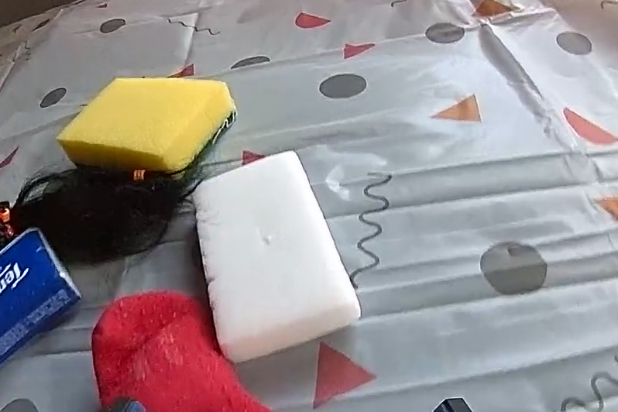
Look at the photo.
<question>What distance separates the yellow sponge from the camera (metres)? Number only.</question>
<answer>0.265</answer>
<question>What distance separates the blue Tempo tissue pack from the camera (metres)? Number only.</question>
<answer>0.209</answer>
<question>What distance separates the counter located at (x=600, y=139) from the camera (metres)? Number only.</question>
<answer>0.223</answer>
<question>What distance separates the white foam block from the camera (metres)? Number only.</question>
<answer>0.201</answer>
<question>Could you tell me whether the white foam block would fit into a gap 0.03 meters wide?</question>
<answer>No</answer>
